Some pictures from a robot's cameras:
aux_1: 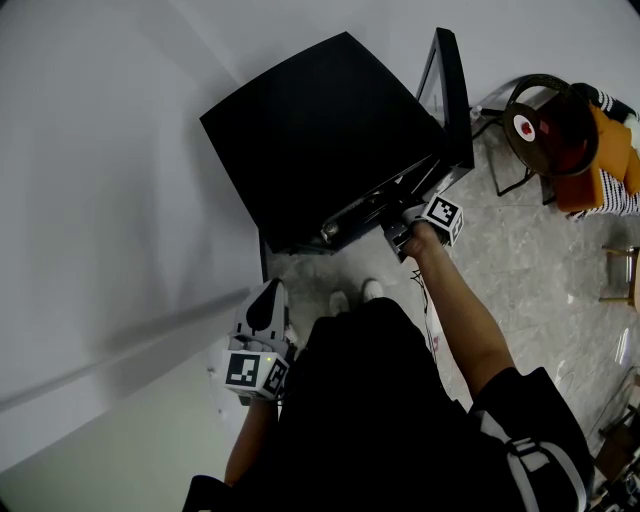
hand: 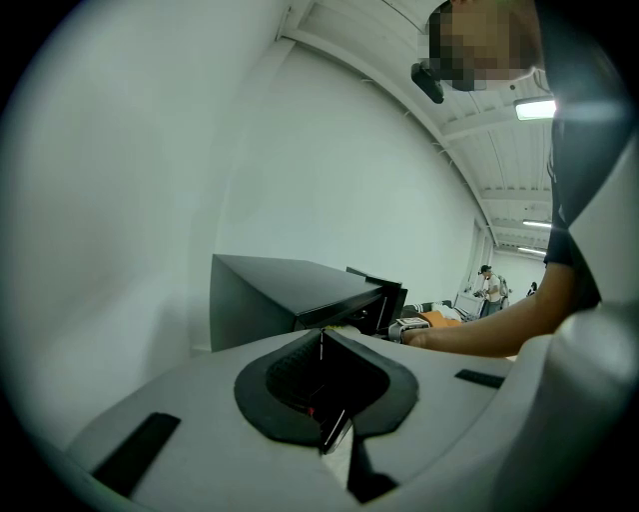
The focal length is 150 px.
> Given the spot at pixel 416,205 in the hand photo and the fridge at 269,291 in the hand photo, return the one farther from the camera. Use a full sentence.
Checking the spot at pixel 416,205 in the hand photo against the fridge at 269,291 in the hand photo, the farther from the camera turns out to be the spot at pixel 416,205 in the hand photo.
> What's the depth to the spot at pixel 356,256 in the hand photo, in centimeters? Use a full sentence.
The camera is separated from the spot at pixel 356,256 in the hand photo by 109.9 centimetres.
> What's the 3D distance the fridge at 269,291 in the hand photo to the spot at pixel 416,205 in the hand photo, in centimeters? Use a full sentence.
The distance separating the fridge at 269,291 in the hand photo and the spot at pixel 416,205 in the hand photo is roughly 164.4 centimetres.
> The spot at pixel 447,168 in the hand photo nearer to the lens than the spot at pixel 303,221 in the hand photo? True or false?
False
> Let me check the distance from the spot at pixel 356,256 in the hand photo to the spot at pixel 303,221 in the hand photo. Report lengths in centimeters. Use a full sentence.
Taking depth into account, the spot at pixel 356,256 in the hand photo and the spot at pixel 303,221 in the hand photo are 48.0 centimetres apart.
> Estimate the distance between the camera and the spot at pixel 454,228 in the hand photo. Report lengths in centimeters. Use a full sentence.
The spot at pixel 454,228 in the hand photo has a depth from the camera of 178.3 centimetres.
